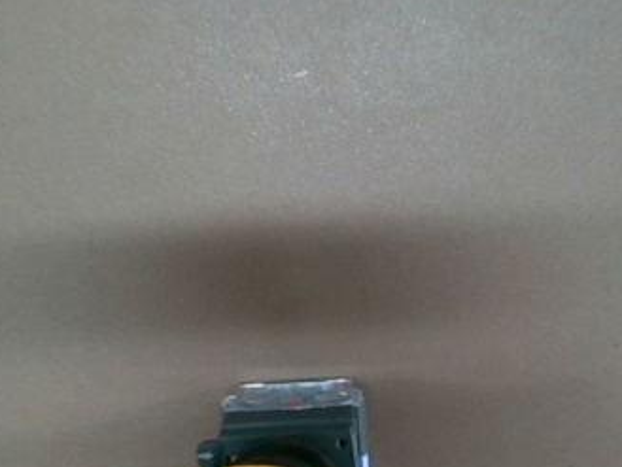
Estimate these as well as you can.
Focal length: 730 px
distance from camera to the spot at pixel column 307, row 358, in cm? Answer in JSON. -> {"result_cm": 20.3}
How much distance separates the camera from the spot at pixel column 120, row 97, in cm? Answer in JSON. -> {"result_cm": 19.9}
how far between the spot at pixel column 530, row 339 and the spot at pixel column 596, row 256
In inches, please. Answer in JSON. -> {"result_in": 1.1}
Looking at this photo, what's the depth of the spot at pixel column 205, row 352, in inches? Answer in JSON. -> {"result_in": 8.0}
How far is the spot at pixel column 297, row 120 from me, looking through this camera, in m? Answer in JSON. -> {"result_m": 0.198}
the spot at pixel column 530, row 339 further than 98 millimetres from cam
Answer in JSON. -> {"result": true}
